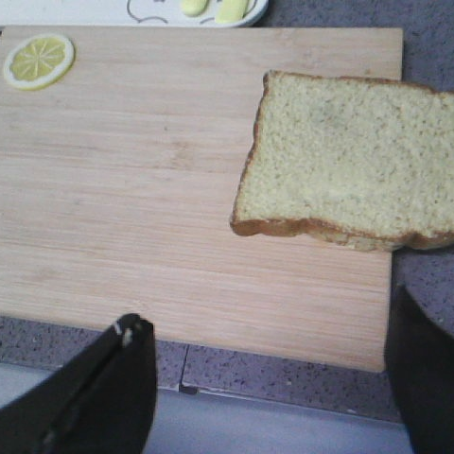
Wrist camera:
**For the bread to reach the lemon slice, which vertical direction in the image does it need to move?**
up

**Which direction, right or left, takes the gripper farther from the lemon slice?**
right

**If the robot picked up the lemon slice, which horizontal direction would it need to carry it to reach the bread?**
right

